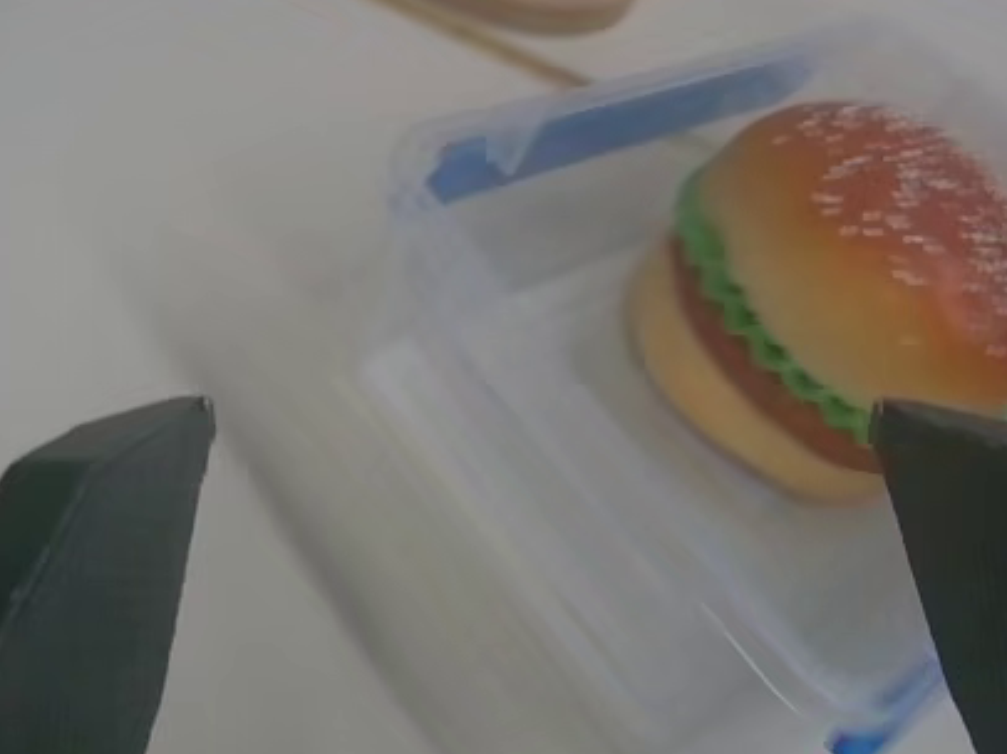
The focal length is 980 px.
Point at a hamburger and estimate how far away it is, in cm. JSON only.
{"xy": [847, 264], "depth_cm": 22.9}
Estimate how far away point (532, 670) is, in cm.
21.0
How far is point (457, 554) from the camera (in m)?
0.223
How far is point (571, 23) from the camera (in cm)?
36.6
